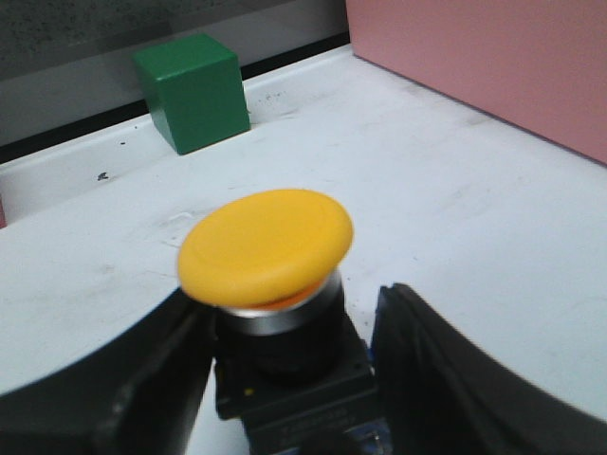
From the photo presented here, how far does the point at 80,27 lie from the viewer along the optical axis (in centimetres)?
27.8

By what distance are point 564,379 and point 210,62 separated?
22.2 centimetres

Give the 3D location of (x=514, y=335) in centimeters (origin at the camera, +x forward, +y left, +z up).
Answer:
(16.6, -7.4, -4.6)

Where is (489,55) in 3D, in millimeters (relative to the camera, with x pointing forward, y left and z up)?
(249, -99, 80)

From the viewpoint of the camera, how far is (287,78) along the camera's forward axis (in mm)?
356

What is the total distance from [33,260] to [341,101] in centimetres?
20.5

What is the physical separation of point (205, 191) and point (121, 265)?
0.060 meters

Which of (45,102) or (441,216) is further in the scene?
(45,102)

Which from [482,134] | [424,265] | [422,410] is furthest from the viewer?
[482,134]

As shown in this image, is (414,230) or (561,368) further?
(414,230)

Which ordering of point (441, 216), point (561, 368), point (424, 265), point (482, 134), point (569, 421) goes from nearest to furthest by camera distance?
1. point (569, 421)
2. point (561, 368)
3. point (424, 265)
4. point (441, 216)
5. point (482, 134)

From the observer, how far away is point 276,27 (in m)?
0.347

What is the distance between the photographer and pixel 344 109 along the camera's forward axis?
0.308m

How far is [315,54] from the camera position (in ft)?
1.251

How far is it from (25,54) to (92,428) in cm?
27.4

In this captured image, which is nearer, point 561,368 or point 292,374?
point 292,374

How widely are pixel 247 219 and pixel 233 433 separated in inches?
3.03

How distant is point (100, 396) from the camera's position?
6.8 centimetres

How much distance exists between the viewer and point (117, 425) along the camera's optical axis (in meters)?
0.064

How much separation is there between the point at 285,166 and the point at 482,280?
0.406ft

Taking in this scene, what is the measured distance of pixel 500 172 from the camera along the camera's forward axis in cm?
23.6

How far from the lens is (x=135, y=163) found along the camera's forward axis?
10.91 inches

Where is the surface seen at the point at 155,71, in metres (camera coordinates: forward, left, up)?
(0.256, 0.082, 0.074)
